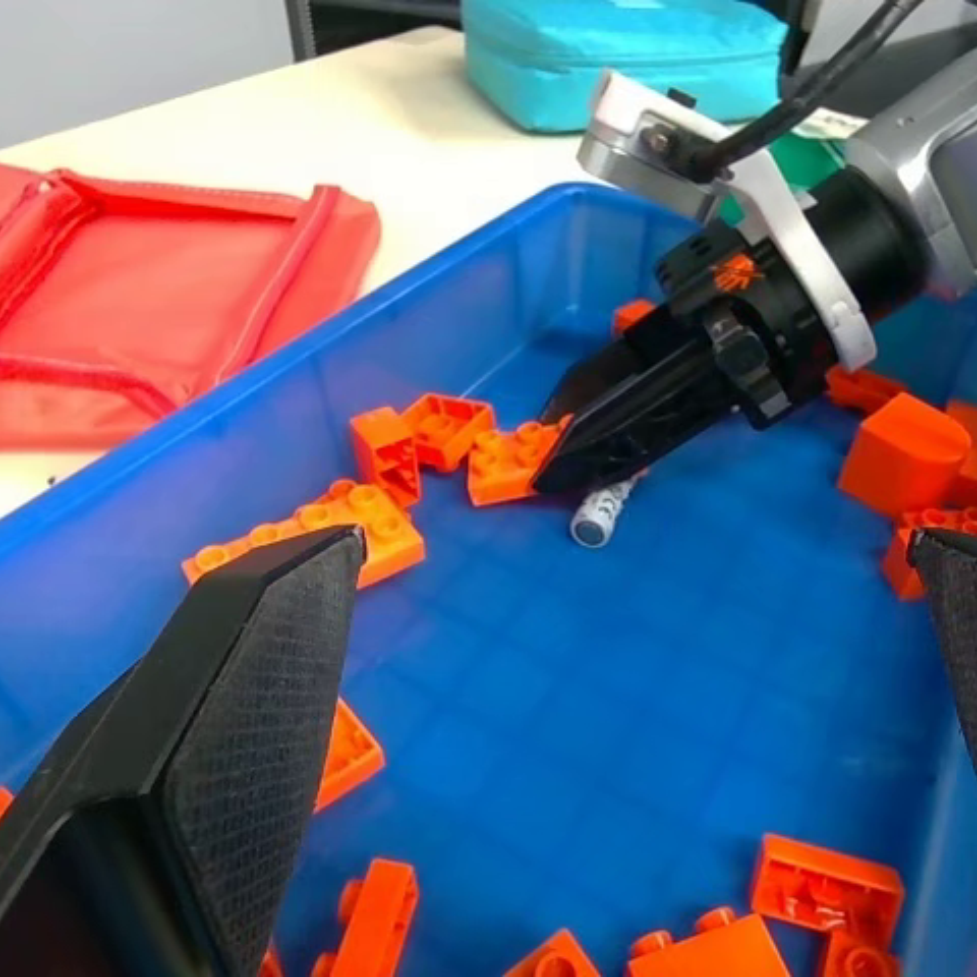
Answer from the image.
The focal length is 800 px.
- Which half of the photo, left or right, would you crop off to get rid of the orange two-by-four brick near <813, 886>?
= right
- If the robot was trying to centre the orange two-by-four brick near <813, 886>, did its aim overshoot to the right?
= no
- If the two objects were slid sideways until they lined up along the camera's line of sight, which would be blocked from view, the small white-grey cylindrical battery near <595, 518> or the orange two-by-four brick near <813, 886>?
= the small white-grey cylindrical battery
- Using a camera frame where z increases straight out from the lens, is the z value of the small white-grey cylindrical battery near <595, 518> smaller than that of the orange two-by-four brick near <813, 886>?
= no
